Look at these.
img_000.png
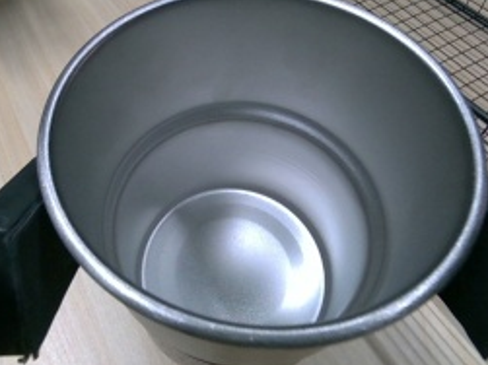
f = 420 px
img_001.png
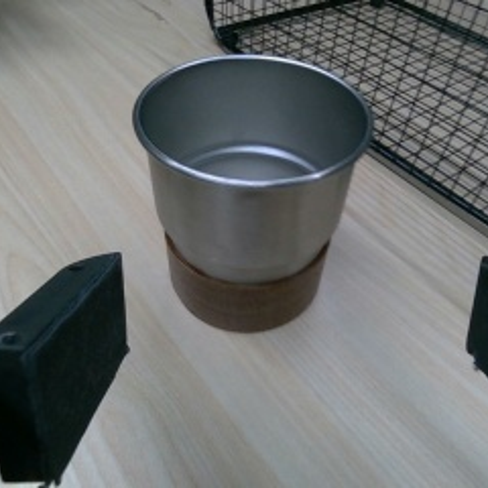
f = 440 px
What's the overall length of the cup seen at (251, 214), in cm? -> 10.4 cm.
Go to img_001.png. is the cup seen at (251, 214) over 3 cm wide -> Yep.
